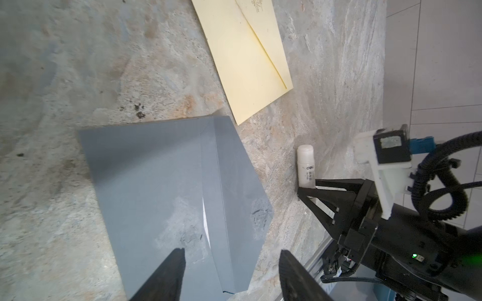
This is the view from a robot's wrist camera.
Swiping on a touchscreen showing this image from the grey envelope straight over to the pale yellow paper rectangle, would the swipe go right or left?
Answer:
right
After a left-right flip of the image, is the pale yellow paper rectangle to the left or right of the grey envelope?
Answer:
left
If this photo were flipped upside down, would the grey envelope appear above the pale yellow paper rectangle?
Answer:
yes
